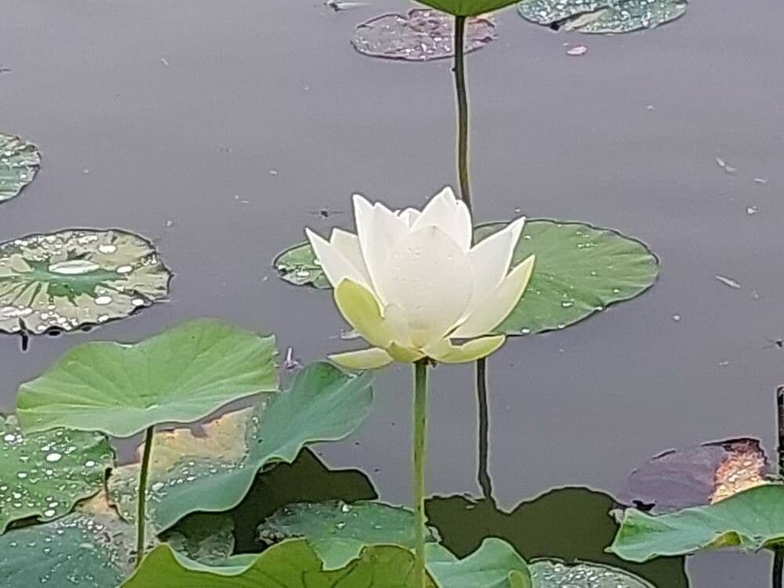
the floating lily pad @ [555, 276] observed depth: 2.8 m
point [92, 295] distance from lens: 2.9 m
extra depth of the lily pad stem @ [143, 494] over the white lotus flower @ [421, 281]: 0.4 m
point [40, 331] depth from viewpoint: 2.9 m
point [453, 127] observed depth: 3.3 m
